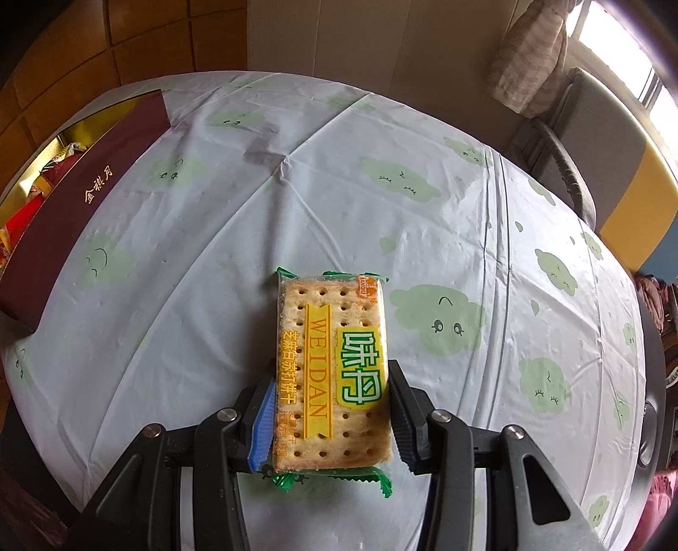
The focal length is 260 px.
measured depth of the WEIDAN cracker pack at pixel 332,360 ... 10.6 cm.
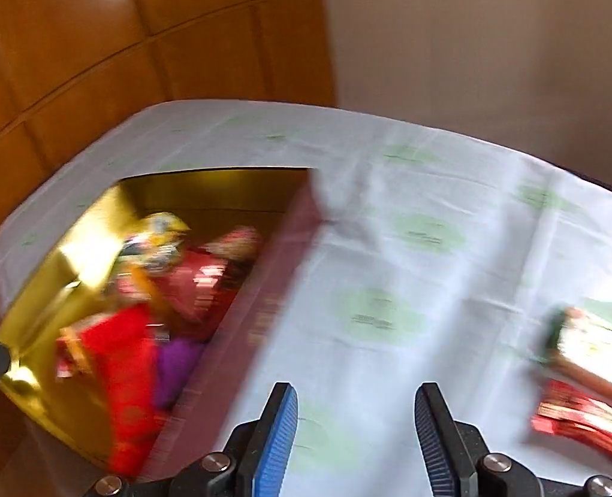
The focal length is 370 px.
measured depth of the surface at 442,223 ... 30.7 cm.
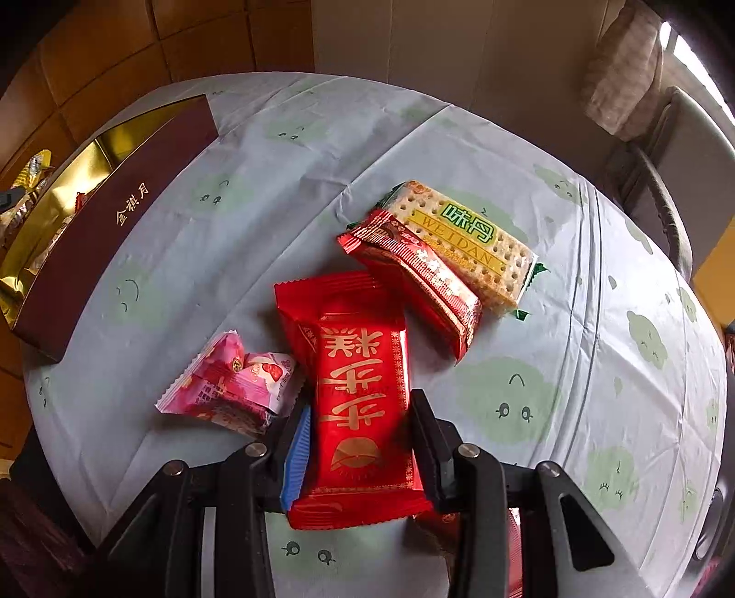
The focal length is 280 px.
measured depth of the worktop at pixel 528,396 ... 12.7 cm.
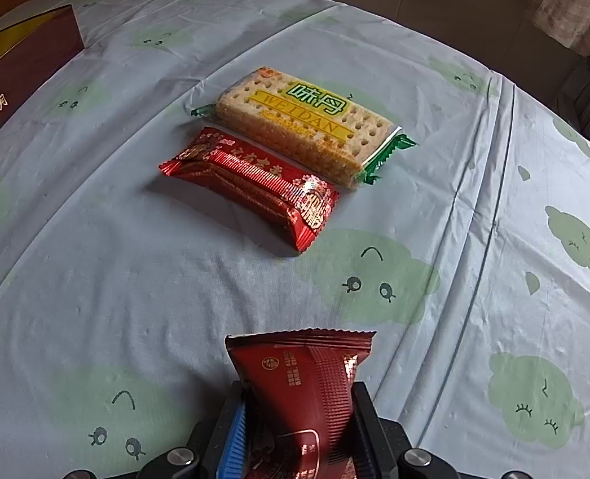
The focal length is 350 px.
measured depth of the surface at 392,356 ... 12.8 cm.
